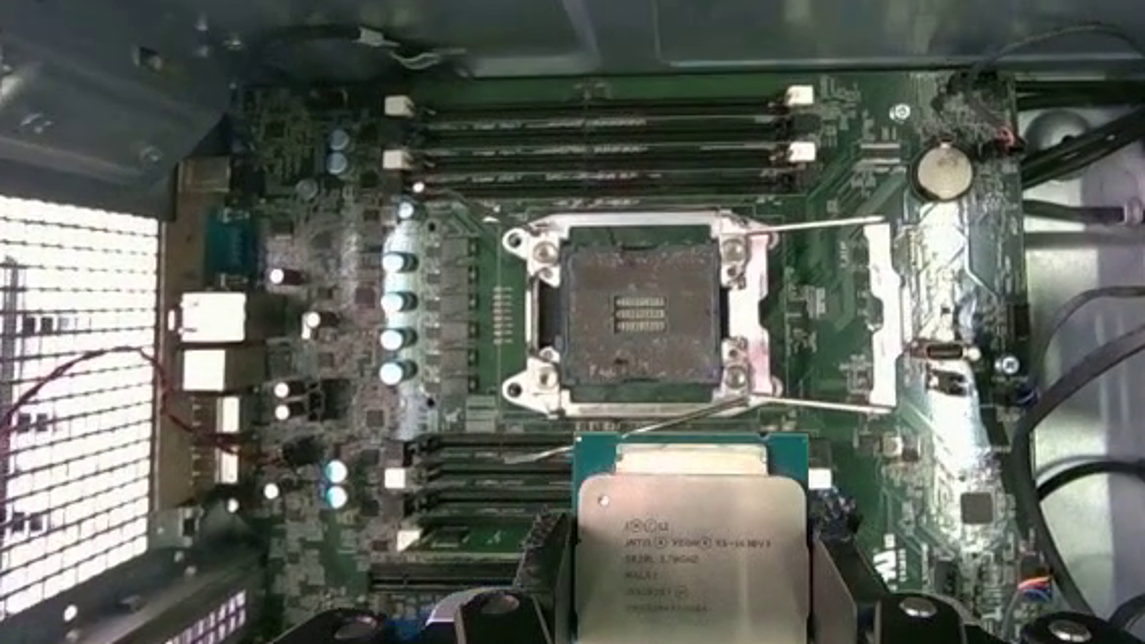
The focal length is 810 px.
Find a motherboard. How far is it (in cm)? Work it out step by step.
Location: (517, 266)
Edges: (272, 350), (1024, 350)
Size in pixels = 1024 − 272 = 752 px
Real size ≈ 28.4 cm
Distance from the camera = focal length × real size / size in pixels = 810 × 28.4 / 752 = 30.6 cm
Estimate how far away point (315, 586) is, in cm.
30.0
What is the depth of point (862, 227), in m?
0.30
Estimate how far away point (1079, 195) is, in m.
0.32
